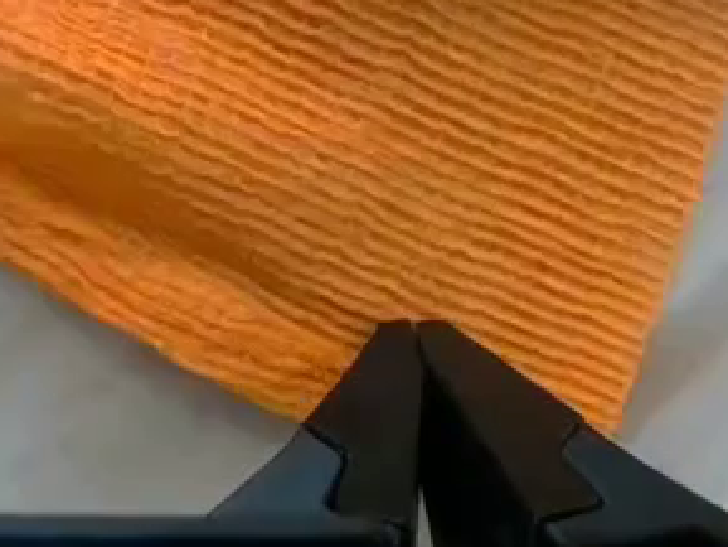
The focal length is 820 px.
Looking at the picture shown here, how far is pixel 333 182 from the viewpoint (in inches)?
4.11

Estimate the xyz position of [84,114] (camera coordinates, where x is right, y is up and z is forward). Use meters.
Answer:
(-0.033, 0.019, 0.094)

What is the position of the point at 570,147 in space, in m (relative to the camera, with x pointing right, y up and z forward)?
(0.029, 0.018, 0.114)

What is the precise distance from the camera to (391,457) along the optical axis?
6.9cm

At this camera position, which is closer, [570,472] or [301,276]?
[570,472]

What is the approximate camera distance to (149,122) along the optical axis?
9.6 centimetres

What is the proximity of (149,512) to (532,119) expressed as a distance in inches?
2.93

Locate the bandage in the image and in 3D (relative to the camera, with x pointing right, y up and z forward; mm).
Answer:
[366, 36], at (0, 31, 105)

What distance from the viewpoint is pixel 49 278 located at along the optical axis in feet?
0.327

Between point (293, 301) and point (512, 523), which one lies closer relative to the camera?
point (512, 523)

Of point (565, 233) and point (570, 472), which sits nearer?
point (570, 472)

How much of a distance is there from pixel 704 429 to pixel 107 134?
0.102 meters

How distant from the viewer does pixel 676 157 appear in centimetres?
11.9

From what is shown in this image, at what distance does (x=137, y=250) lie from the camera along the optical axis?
4.03 inches

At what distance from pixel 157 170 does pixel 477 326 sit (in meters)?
0.048

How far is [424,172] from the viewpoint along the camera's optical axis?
0.109 meters

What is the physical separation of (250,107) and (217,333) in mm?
29

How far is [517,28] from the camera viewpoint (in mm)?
110
